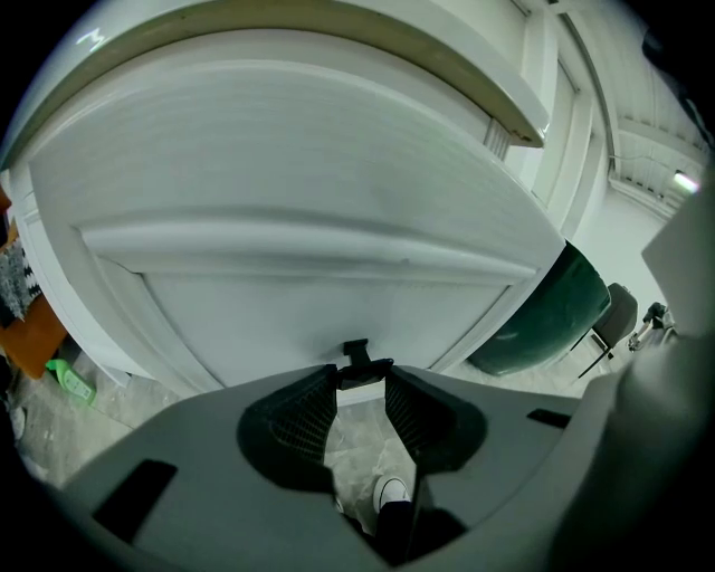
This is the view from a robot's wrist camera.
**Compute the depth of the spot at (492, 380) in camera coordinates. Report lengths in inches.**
Around 26.8 in.

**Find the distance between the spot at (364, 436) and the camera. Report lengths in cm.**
Somewhere near 39.1 cm.

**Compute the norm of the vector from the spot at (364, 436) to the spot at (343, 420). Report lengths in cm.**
approx 8.0 cm

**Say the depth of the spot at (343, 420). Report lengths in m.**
It's 0.410 m away.

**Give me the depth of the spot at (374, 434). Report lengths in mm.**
The depth is 400 mm.

